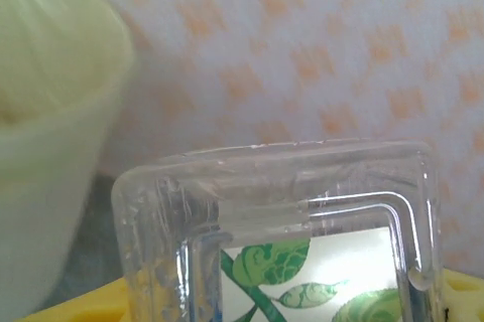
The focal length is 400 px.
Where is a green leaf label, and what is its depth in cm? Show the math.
Pixel: (275, 263)
Endpoints: (233, 268), (305, 260)
Apparent size = √((305 - 233)² + (268 - 260)²) = 72 px
True size ≈ 1.2 cm
Distance from the camera = focal length · true size / apparent size = 400 · 1.2 / 72 = 6.7 cm
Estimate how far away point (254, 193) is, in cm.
6.8
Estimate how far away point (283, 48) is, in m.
0.48
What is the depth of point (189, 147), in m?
0.57
